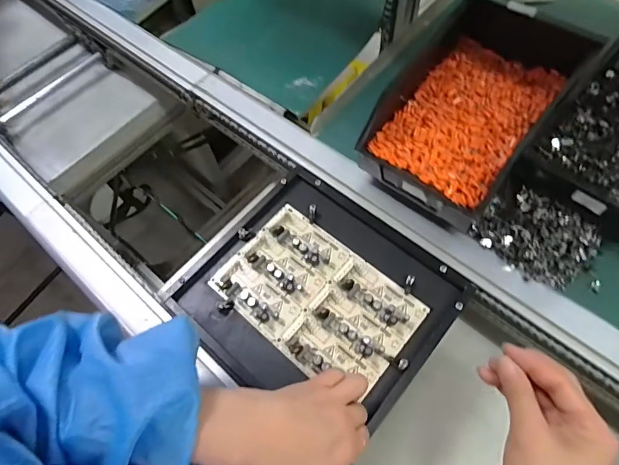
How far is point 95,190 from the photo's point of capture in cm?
74.6

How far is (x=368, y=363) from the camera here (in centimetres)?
40.0

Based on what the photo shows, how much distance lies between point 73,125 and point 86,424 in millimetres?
628

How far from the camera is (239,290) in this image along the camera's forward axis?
44.0 cm

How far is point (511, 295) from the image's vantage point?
1.376 feet

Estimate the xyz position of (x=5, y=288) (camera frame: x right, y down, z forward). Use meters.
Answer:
(-0.962, 0.176, 1.246)

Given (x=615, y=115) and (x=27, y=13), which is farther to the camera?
(x=27, y=13)

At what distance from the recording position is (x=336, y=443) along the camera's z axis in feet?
0.98

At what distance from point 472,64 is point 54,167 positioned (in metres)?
0.66

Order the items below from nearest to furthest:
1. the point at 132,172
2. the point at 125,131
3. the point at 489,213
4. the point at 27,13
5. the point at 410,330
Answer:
1. the point at 410,330
2. the point at 489,213
3. the point at 125,131
4. the point at 27,13
5. the point at 132,172

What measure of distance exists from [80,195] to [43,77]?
0.23 m

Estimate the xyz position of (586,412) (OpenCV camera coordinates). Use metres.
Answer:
(0.193, 0.125, 0.274)

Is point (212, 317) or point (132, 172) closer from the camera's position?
point (212, 317)

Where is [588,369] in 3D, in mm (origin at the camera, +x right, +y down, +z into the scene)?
(275, 135, 387)

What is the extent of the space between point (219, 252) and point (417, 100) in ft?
0.96

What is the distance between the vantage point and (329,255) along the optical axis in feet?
1.49

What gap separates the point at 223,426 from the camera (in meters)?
0.28

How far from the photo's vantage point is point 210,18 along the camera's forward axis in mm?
648

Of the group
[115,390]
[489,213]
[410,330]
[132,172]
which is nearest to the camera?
[115,390]

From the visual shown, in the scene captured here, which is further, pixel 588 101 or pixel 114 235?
pixel 114 235

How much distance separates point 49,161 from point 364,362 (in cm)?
62.1

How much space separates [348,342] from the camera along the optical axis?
0.41m

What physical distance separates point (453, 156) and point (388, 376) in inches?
9.60
